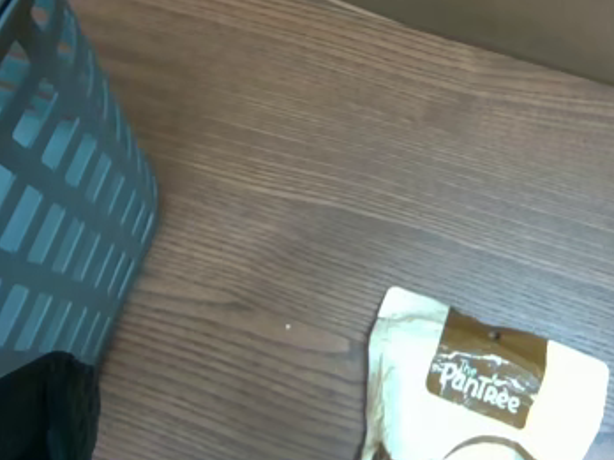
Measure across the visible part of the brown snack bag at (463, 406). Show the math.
Physical span ≈ 14.7 cm
Opposite edges: (367, 393), (596, 426)
Span in the image = √((596 - 367)² + (426 - 393)²) = 231 px
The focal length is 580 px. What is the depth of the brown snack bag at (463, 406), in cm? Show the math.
Distance = focal length × physical span / span in the image = 580 × 14.7 / 231 = 36.9 cm
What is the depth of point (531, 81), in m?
0.466
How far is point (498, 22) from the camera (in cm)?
46.9
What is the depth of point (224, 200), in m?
0.425
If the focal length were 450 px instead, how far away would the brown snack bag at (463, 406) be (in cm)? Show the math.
Distance = focal length × physical span / span in the image = 450 × 14.7 / 231 = 28.6 cm
